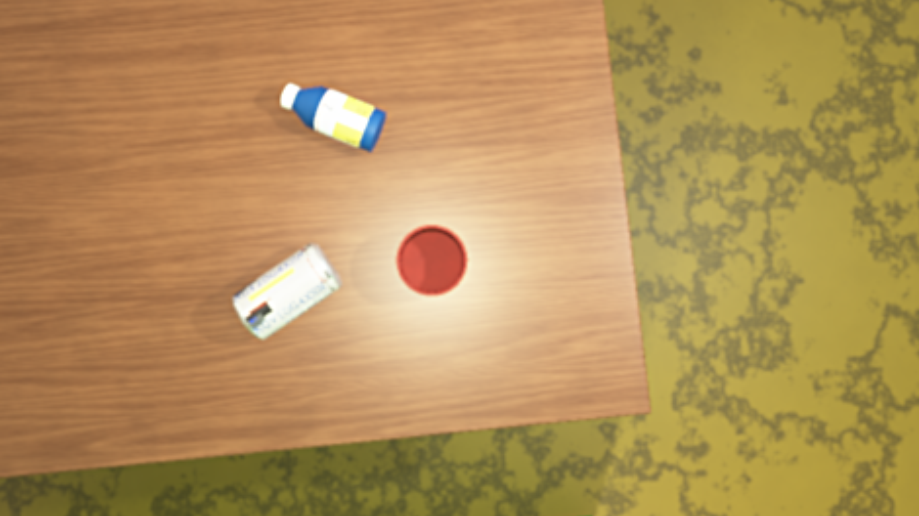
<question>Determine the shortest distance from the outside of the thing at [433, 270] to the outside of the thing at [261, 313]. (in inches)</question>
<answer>2.8 inches</answer>
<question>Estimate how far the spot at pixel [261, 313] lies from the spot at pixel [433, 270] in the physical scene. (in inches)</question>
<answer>8.6 inches</answer>
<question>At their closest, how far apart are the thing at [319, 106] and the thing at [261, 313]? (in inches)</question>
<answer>5.2 inches</answer>
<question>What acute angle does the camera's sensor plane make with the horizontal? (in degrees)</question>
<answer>3°</answer>
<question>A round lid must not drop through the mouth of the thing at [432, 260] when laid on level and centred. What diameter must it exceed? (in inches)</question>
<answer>3.1 inches</answer>
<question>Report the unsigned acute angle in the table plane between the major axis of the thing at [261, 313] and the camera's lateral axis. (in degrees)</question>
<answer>34°</answer>
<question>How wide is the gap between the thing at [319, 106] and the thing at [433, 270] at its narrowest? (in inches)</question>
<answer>4.5 inches</answer>
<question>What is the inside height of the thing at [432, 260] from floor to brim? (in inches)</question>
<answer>2.3 inches</answer>
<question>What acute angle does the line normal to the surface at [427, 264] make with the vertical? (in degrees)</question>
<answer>0°</answer>
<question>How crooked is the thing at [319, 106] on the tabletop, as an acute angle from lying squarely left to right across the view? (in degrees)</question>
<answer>22°</answer>
